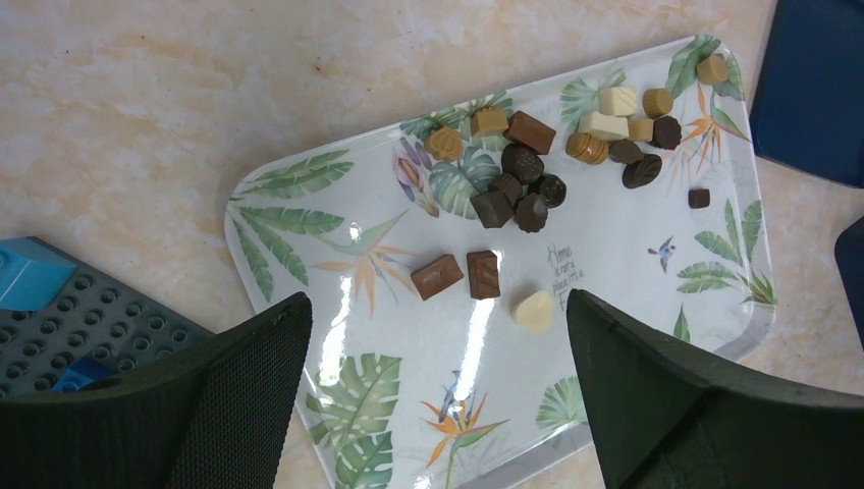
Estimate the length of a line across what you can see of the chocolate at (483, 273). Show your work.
Physical span ≈ 3.6 cm
Edge pixels: (481, 252), (486, 297)
Span in pixels = √((486 − 481)² + (297 − 252)²) = 45 px
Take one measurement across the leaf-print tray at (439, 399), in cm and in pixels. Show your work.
Physical span ≈ 30.8 cm
Edge pixels: (467, 103), (573, 451)
Span in pixels = √((573 − 467)² + (451 − 103)²) = 364 px
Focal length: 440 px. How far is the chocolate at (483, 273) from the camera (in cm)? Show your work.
Depth = focal length × physical span / span in pixels = 440 × 3.6 / 45 = 35.2 cm
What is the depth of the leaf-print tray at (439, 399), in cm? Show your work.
Depth = focal length × physical span / span in pixels = 440 × 30.8 / 364 = 37.2 cm
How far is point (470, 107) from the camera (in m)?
0.323
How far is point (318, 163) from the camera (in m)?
0.303
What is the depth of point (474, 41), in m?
0.335
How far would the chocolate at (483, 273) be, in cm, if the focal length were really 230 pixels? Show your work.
Depth = focal length × physical span / span in pixels = 230 × 3.6 / 45 = 18.4 cm
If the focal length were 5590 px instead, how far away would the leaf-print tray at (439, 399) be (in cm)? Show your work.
Depth = focal length × physical span / span in pixels = 5590 × 30.8 / 364 = 473.0 cm
